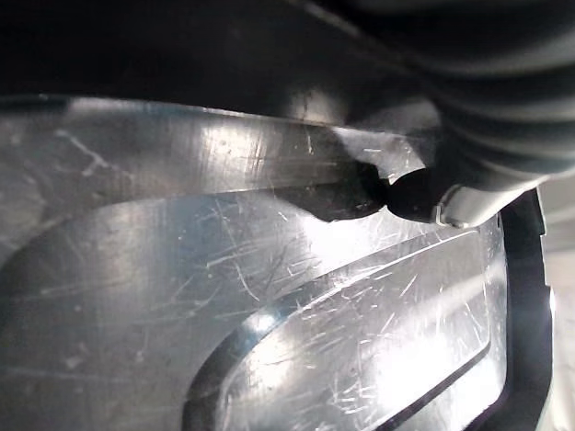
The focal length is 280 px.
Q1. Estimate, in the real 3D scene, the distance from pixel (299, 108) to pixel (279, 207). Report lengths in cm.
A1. 2.7 cm

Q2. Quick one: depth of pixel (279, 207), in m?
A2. 0.081 m

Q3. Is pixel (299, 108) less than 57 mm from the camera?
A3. no

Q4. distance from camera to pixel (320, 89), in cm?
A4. 6.8 cm

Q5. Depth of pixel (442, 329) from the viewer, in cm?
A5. 13.4 cm

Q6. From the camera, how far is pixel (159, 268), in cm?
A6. 6.2 cm

